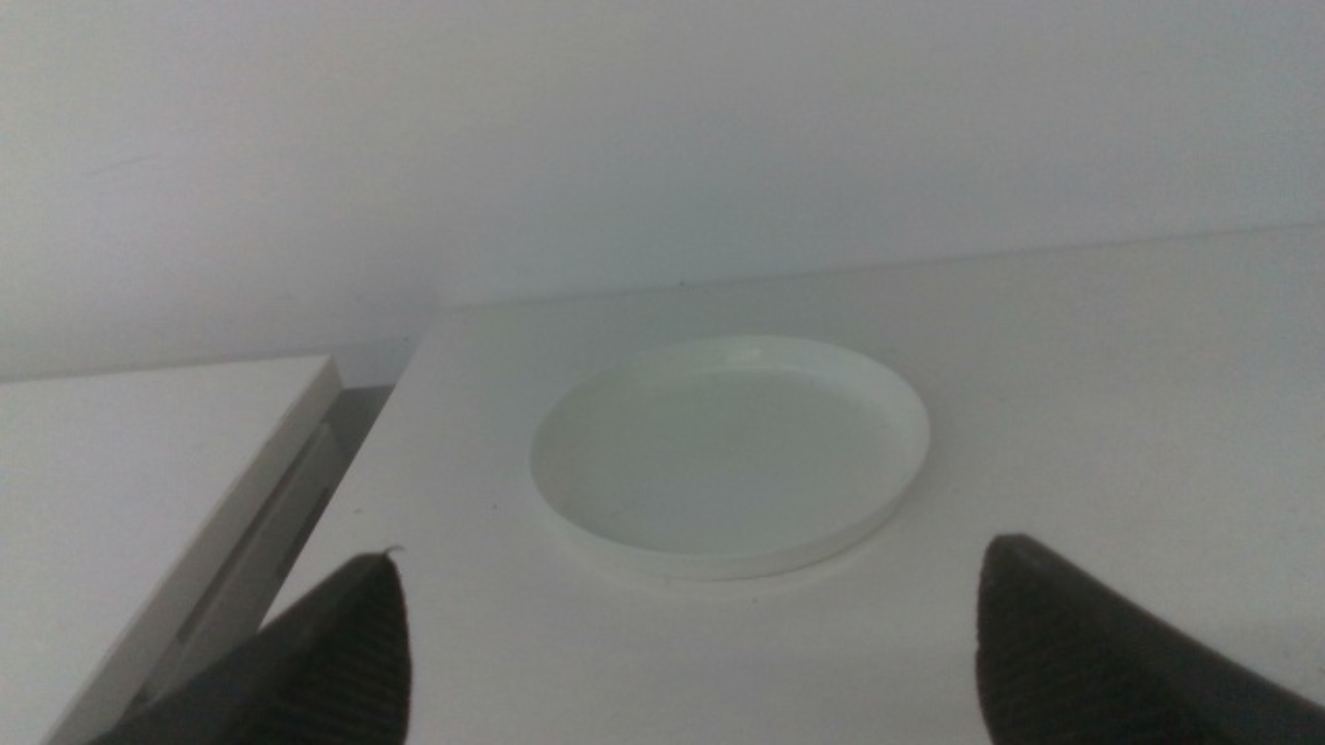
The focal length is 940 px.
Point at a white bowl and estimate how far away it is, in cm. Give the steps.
Pixel: (729, 456)
Opposite edges: (531, 457), (924, 457)
Apparent size = 924 - 531 = 393 px
Real size ≈ 18.0 cm
Distance = focal length × real size / apparent size = 940 × 18.0 / 393 = 43.1 cm
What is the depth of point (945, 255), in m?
0.615
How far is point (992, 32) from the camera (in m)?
0.544
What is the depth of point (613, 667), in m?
0.342
